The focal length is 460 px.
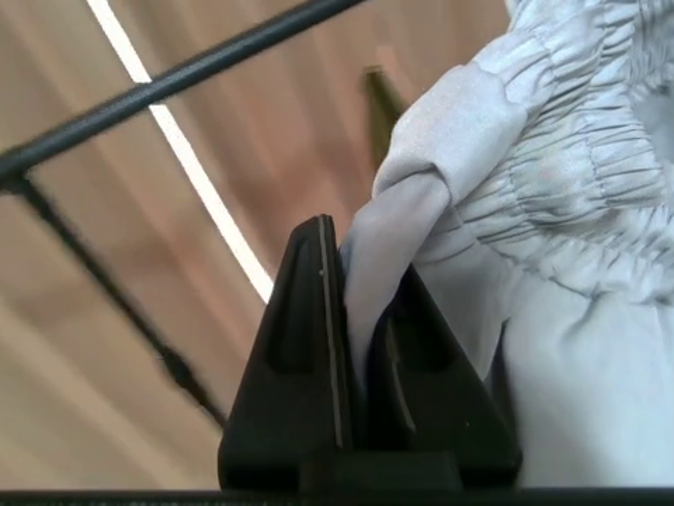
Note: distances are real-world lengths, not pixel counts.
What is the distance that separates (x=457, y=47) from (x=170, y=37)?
0.38 meters

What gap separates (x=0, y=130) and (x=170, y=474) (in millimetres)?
755

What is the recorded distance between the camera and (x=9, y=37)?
47.8 cm

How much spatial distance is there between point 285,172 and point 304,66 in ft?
0.48

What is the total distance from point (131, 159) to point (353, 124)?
1.007 ft

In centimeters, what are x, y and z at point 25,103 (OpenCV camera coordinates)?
(-36.9, -17.8, 51.6)

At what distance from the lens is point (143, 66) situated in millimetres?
536

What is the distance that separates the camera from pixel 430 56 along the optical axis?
633 mm

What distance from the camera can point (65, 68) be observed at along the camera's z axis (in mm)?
509

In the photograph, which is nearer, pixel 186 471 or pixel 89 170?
pixel 89 170

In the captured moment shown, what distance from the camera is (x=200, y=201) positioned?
2.117 feet

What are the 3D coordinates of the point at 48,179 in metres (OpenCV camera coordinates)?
(-0.378, -0.097, 0.573)

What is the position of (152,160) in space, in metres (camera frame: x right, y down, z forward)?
(-0.246, -0.123, 0.594)

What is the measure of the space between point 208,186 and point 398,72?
0.31 metres

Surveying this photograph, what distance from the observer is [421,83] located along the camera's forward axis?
0.65 metres

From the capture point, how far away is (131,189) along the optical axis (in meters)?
0.60

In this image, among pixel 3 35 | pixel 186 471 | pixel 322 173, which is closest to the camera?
pixel 3 35

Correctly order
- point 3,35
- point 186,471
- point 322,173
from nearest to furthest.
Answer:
1. point 3,35
2. point 322,173
3. point 186,471

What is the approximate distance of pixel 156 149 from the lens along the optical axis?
1.930ft

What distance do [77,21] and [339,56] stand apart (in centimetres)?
31.0

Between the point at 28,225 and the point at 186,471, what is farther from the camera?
the point at 186,471

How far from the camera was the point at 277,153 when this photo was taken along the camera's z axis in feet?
2.10
